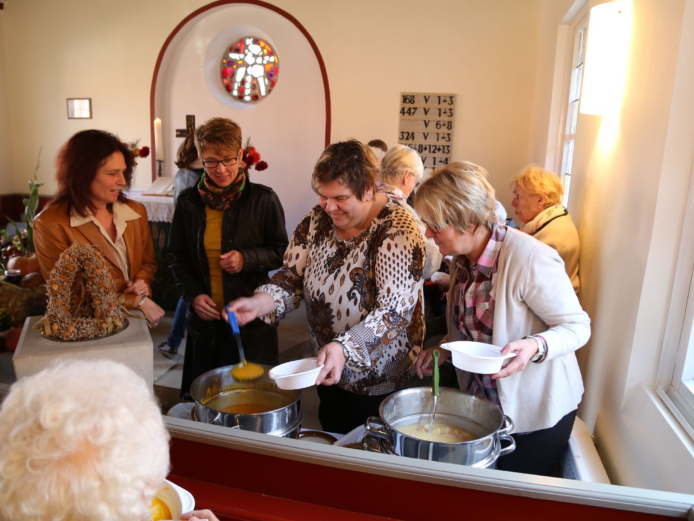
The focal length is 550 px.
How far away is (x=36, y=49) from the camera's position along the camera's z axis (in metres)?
7.32

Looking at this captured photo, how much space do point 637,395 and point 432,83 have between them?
4775mm

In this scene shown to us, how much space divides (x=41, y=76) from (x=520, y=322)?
7823 millimetres

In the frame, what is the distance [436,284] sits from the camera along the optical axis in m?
3.74

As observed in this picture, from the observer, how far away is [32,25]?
7293 millimetres

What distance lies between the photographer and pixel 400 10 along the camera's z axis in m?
5.88

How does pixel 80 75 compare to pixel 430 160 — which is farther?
pixel 80 75

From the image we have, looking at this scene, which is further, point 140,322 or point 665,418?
point 140,322

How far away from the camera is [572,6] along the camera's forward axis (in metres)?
3.81

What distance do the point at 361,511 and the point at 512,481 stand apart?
14.2 inches

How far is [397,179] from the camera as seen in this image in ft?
11.6

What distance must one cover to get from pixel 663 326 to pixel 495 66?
15.3 ft

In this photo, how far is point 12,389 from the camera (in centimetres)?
86

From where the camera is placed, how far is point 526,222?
343 cm

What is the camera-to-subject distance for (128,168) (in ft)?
7.85

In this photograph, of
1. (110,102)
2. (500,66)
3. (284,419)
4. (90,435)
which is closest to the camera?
(90,435)

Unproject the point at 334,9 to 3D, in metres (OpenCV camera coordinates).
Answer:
(-0.13, -2.75, 6.08)

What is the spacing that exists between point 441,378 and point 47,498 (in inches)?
86.2

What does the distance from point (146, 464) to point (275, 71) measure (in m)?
6.62

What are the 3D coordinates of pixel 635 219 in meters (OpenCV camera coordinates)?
(0.99, -0.14, 1.91)

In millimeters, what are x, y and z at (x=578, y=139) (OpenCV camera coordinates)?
(1373, -719, 3286)

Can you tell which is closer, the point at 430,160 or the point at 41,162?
the point at 430,160

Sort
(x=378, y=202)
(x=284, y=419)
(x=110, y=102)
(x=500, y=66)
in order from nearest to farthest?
(x=284, y=419)
(x=378, y=202)
(x=500, y=66)
(x=110, y=102)
